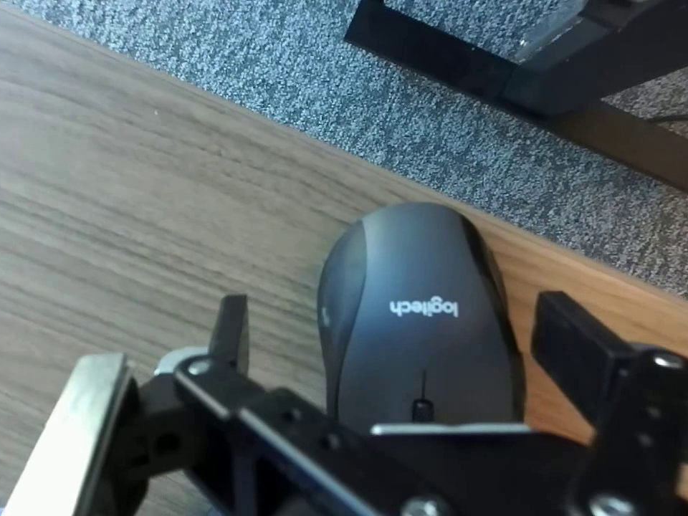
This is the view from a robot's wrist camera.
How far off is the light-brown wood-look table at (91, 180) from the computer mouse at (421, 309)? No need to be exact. 13 cm
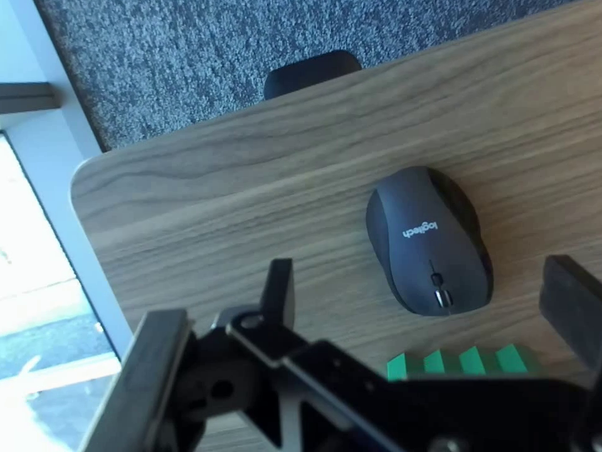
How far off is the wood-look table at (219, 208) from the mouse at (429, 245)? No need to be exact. 15 cm
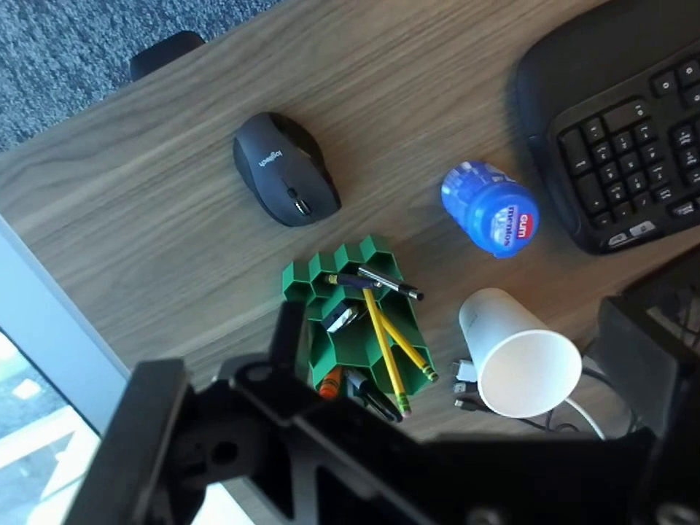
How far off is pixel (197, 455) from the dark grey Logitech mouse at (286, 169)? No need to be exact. 34 cm
